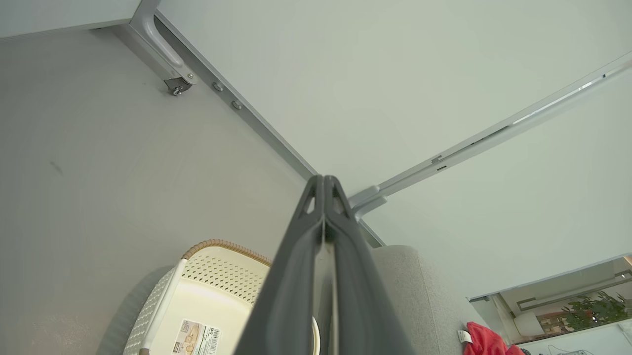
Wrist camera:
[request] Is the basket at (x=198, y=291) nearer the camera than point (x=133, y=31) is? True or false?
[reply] True.
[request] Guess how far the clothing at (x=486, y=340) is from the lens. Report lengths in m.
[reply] 0.519 meters or so.
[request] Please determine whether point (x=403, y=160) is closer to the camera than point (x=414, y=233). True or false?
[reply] True.
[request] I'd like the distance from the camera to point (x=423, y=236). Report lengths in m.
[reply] About 1.117 meters.
